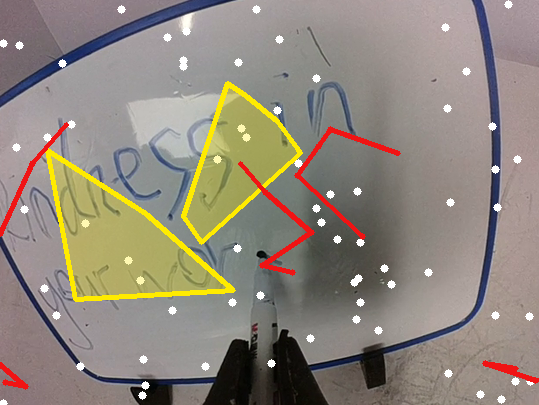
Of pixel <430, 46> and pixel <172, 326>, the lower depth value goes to pixel <430, 46>.
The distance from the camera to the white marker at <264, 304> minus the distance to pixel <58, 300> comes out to -4.6 cm.
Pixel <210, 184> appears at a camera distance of 12.9 cm.
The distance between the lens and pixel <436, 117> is 11.8 cm.
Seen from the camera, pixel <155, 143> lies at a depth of 12.2 cm.
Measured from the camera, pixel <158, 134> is 12.0 cm away.
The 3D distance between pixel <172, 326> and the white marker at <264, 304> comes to 8.2 cm.
